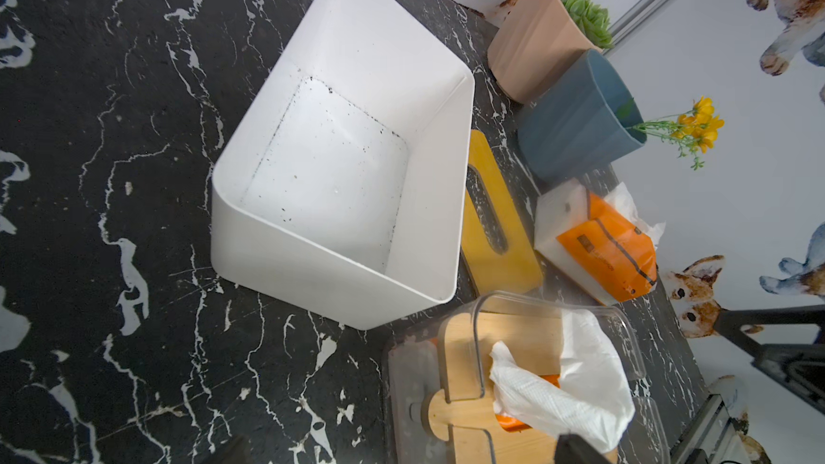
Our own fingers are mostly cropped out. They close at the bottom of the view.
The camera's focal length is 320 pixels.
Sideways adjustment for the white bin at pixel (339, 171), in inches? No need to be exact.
left 2 inches
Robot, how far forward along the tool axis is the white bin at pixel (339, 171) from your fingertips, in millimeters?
222 millimeters
